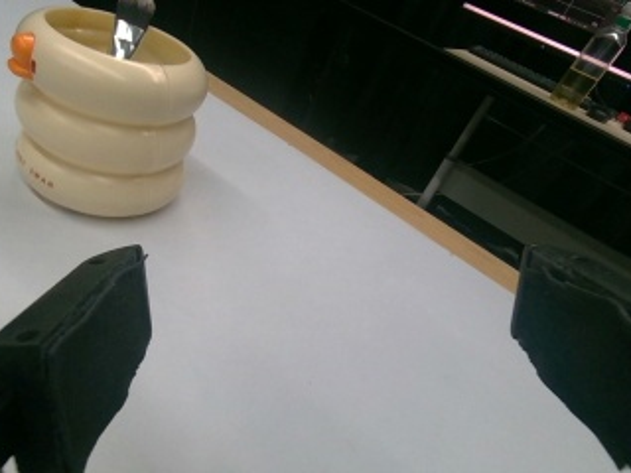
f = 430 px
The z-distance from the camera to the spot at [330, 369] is 9.4 in.
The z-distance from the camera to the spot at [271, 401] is 8.2 in.
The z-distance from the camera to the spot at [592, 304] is 3.0 in.
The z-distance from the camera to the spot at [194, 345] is 8.5 in.
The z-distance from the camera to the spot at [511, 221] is 65.9 in.
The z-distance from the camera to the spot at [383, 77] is 78.9 in.
